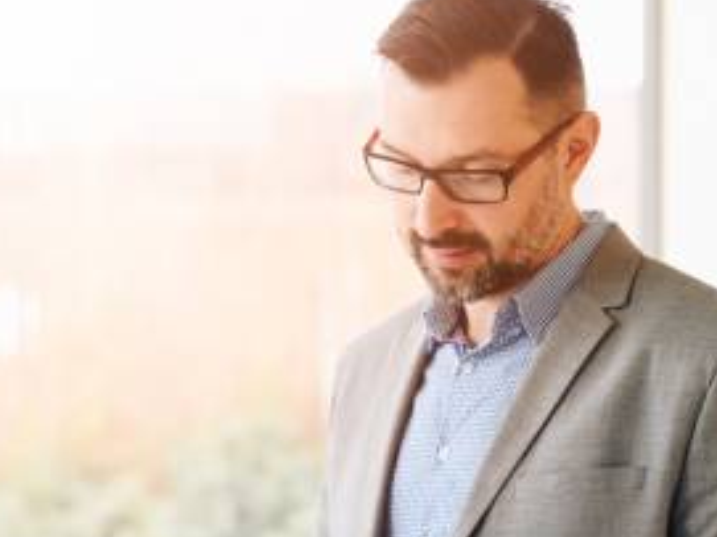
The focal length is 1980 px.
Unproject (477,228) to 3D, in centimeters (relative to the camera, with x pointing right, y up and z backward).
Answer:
(12, 4, -204)

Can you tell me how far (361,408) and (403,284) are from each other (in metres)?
1.40

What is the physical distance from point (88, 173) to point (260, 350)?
0.45 metres

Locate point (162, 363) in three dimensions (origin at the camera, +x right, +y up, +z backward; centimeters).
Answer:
(-36, -17, -362)

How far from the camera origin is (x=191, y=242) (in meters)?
3.63

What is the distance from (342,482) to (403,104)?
1.49ft

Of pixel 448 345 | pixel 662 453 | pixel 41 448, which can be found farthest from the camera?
pixel 41 448

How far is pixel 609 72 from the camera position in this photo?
12.2 feet

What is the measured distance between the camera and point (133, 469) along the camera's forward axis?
3.60 m

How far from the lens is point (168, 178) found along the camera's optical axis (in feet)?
11.9

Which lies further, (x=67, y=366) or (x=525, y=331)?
(x=67, y=366)

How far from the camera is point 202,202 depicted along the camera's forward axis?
3.63 meters

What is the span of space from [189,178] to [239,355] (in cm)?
34

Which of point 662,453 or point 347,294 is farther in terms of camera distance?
point 347,294

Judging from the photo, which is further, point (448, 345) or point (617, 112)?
point (617, 112)

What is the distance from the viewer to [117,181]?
11.9 ft

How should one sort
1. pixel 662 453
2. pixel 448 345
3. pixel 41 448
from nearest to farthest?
pixel 662 453 → pixel 448 345 → pixel 41 448

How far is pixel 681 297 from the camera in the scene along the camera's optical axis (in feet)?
6.42

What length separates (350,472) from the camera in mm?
2234

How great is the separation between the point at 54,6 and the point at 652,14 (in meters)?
1.10

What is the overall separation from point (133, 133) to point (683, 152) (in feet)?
3.26

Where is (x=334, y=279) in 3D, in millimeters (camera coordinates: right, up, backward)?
(-44, -20, -3669)

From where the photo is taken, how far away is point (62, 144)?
3612mm
